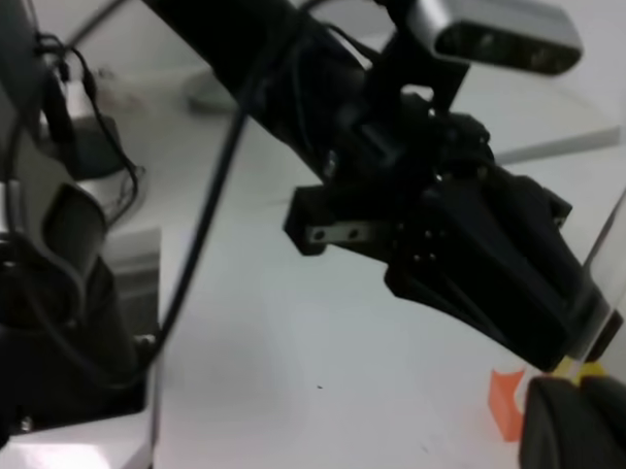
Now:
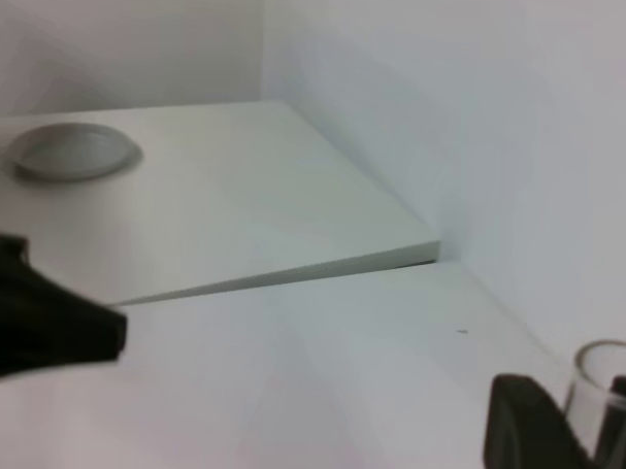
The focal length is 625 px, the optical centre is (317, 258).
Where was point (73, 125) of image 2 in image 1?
hidden
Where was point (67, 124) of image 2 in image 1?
hidden
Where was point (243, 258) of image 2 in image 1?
hidden
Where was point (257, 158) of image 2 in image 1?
hidden
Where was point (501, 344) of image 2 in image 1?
out of view
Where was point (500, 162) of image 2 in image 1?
out of view
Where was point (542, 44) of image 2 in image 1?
out of view
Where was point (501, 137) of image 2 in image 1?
out of view
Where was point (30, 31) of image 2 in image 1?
out of view
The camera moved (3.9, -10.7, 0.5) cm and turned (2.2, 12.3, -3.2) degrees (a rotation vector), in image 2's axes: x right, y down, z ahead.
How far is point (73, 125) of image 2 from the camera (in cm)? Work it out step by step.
In image 1: hidden, so can't triangulate
Estimated depth ≈ 118.5 cm
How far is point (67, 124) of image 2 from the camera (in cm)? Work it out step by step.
In image 1: hidden, so can't triangulate
Estimated depth ≈ 119.2 cm
